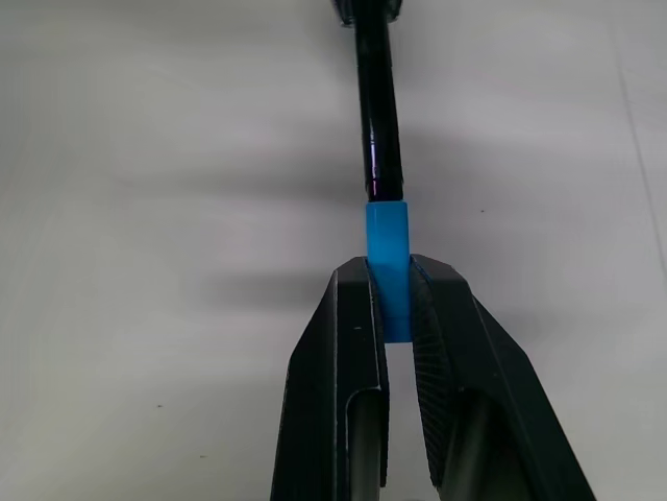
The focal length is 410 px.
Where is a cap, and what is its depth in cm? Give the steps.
Position in the image: (388, 261)
Endpoints: (387, 202), (389, 341)
Apparent size = √((389 − 387)² + (341 − 202)²) = 139 px
Actual size ≈ 3.1 cm
Depth = focal length × actual size / apparent size = 410 × 3.1 / 139 = 9.1 cm
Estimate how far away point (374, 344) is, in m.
0.066
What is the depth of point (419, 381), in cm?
8.2
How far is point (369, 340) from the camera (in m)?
0.067
